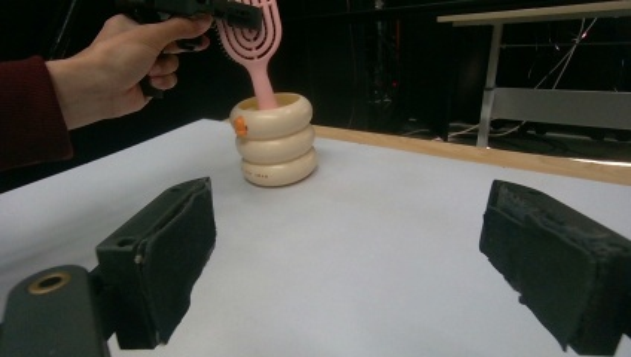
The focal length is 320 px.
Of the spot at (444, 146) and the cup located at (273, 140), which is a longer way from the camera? the spot at (444, 146)
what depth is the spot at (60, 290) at approximately 0.055 m
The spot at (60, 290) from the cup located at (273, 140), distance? approximately 0.329 m
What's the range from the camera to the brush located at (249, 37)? approximately 0.360 m
